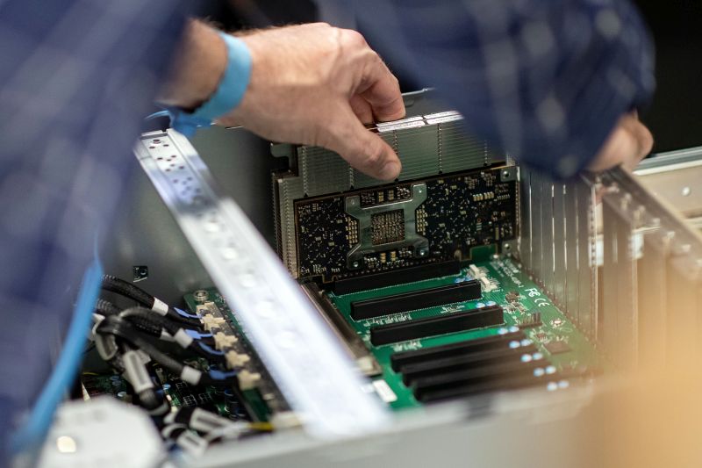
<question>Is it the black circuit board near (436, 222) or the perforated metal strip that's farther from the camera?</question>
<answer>the black circuit board</answer>
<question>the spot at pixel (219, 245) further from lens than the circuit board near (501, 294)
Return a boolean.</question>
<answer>false</answer>
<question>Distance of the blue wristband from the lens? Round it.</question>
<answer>46 in</answer>
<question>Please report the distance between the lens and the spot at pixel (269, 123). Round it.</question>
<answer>47 in</answer>
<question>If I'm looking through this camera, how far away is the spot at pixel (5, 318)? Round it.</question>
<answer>35 in</answer>
